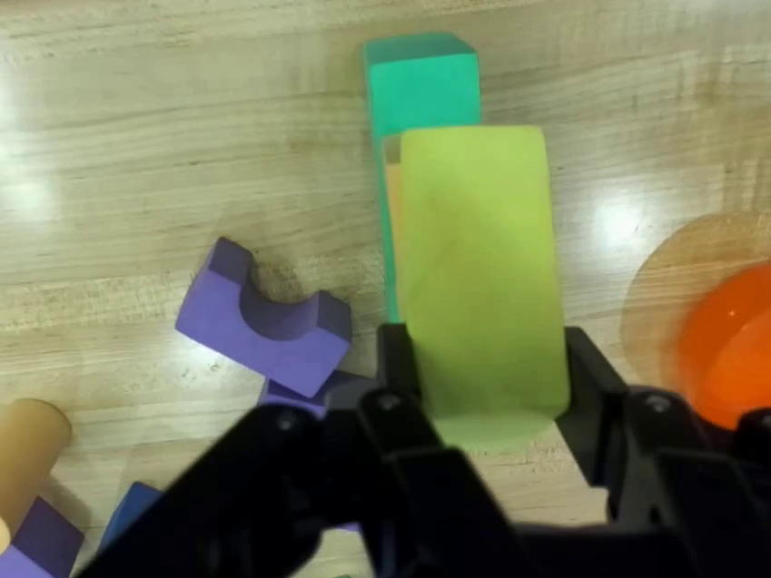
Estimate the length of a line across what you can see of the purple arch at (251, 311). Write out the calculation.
Actual span: about 7.8 cm
Edge pixels: (194, 278), (340, 363)
Span in the image = sqrt((340 - 194)^2 + (363 - 278)^2) = 169 px
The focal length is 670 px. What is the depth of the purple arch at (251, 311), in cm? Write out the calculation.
Distance = focal length * actual span / span in the image = 670 * 7.8 / 169 = 30.9 cm
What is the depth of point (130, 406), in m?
0.373
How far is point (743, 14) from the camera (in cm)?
28.5
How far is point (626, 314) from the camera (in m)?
0.353
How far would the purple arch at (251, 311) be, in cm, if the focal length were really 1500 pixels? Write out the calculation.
Distance = focal length * actual span / span in the image = 1500 * 7.8 / 169 = 69.2 cm
